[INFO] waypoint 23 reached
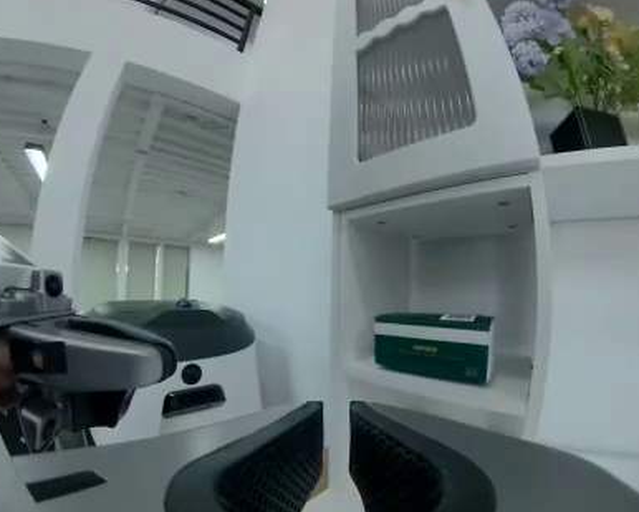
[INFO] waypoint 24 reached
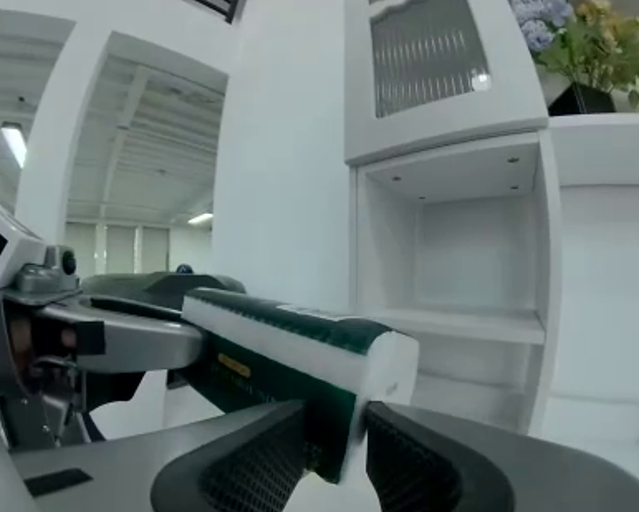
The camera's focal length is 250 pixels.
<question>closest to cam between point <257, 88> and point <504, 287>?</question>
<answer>point <504, 287></answer>
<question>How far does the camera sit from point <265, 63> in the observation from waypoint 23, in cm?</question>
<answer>137.0 cm</answer>
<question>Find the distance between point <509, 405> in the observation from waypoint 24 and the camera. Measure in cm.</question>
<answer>37.6 cm</answer>
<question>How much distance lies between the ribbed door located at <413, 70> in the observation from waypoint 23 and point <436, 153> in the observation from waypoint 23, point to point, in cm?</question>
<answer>15.9 cm</answer>
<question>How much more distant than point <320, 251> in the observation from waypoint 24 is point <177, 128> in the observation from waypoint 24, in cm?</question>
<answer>157.0 cm</answer>
